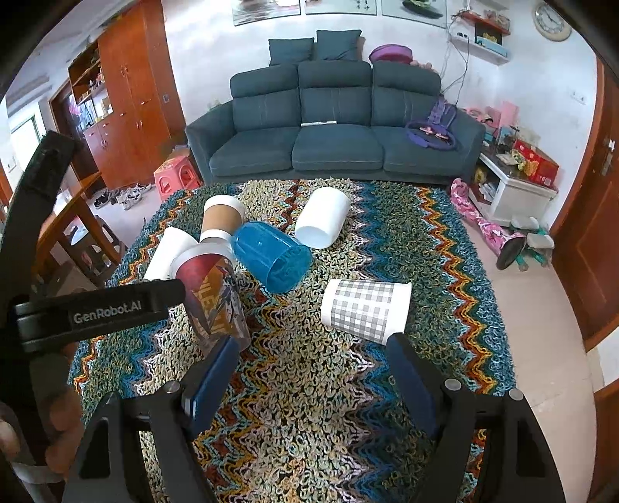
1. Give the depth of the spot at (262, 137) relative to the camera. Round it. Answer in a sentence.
The spot at (262, 137) lies at roughly 152 cm from the camera.
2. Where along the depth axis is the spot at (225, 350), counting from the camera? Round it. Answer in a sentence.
From where the picture was taken, the spot at (225, 350) is about 10 cm away.
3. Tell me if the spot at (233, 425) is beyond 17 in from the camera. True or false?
False
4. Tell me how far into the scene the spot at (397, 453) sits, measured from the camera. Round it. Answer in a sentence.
The z-distance from the camera to the spot at (397, 453) is 17 cm.
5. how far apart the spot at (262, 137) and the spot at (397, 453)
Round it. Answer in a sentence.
The segment joining the spot at (262, 137) and the spot at (397, 453) has a length of 184 cm.
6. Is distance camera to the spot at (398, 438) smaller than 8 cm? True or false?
False
